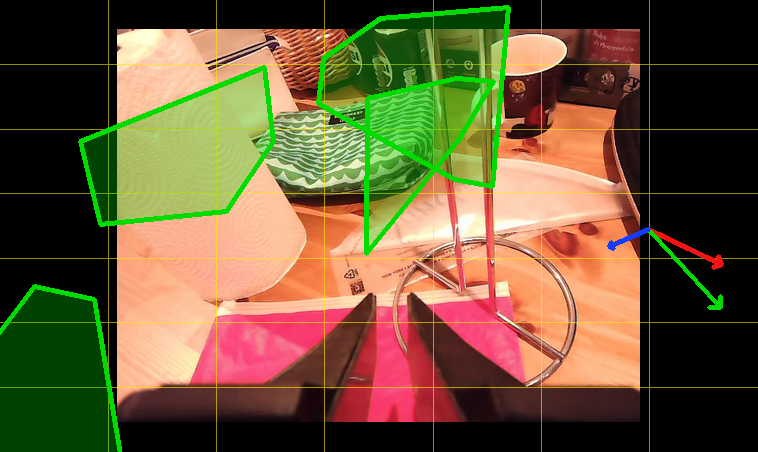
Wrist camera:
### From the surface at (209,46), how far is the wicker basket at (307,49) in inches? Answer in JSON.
{"estimate_in": 5.0}

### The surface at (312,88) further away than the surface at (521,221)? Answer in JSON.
{"estimate": true}

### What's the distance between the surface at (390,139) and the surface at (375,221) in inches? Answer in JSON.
{"estimate_in": 3.3}

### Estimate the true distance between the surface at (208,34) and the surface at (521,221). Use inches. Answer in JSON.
{"estimate_in": 16.6}

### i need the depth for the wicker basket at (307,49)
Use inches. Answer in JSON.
{"estimate_in": 21.3}

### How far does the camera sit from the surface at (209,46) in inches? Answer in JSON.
{"estimate_in": 18.9}

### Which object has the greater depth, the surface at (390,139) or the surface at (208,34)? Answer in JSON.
{"estimate": "surface at (208,34)"}

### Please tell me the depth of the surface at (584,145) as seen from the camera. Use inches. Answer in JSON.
{"estimate_in": 15.5}

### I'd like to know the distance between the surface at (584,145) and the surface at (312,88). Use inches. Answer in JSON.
{"estimate_in": 16.1}

